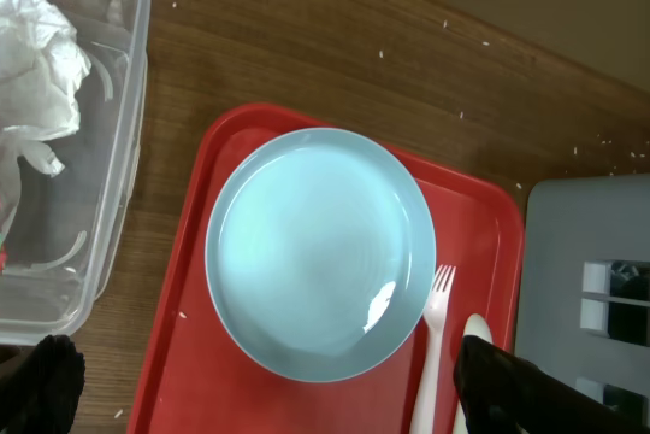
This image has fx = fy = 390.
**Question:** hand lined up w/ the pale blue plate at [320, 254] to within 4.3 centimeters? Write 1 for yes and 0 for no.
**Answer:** 0

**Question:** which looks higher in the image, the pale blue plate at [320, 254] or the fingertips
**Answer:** In the image, the pale blue plate at [320, 254] appears higher than the fingertips.

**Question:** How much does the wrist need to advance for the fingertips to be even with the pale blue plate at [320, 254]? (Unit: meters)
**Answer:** The pale blue plate at [320, 254]: 0.189 meters.

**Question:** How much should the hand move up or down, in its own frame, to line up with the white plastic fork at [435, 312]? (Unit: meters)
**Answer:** It's 0.143 meters down.

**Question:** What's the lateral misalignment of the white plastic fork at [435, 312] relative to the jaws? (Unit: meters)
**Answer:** That's 0.140 meters to the right.

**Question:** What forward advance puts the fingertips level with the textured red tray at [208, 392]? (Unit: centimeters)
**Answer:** 12.3 centimeters ahead.

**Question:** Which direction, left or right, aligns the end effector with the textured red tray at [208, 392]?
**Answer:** I'd say left.

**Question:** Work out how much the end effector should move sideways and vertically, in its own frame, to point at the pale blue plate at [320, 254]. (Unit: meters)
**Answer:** In the tool frame, pointing the fingers straight at the pale blue plate at [320, 254] calls for a shift of 0.040 meters to the right and 0.087 meters down.

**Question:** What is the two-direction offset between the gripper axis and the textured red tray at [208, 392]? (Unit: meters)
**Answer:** Shift 0.042 meters to the left and 0.160 meters down.

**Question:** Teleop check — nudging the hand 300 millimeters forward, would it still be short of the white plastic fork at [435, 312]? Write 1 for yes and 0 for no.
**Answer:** 0

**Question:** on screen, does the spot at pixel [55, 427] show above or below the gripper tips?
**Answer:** In the picture, the spot at pixel [55, 427] is below the gripper tips.

